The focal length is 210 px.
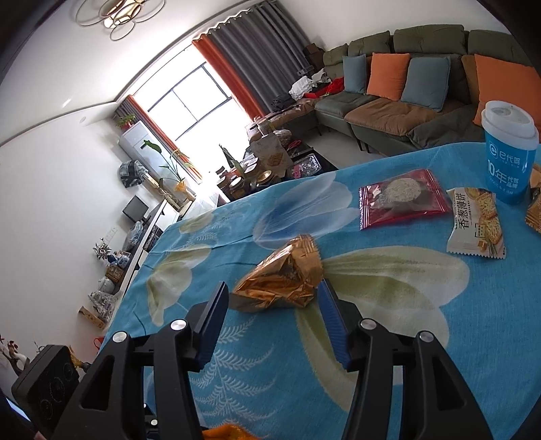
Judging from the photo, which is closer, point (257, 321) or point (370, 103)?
point (257, 321)

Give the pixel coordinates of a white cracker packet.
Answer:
(475, 223)

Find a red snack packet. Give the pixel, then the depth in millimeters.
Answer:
[404,198], 150 millimeters

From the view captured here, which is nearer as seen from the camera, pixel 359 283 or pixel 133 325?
pixel 359 283

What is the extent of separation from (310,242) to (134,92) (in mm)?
4213

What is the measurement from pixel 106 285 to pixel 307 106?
270.6cm

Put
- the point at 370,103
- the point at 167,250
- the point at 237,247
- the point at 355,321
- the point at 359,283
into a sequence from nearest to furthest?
1. the point at 355,321
2. the point at 359,283
3. the point at 237,247
4. the point at 167,250
5. the point at 370,103

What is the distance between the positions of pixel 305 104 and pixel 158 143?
2437 millimetres

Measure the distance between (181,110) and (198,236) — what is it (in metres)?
3.802

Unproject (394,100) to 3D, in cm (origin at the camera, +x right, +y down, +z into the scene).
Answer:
(82.6, -91.4, 101.4)

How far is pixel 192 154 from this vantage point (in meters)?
3.447

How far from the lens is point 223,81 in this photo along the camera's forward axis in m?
2.584

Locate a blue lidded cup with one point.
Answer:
(511, 152)

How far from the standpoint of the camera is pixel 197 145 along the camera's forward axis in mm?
3469

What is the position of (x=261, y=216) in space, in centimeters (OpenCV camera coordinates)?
(-1.4, -2.3, 25.9)

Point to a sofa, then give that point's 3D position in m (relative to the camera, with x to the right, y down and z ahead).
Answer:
(382, 115), at (0.632, -0.686, 0.934)

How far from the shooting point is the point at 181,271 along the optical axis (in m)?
0.287

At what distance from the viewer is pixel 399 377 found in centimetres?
7.9

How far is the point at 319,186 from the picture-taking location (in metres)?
0.233

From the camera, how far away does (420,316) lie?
95 mm

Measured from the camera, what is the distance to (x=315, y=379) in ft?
0.347
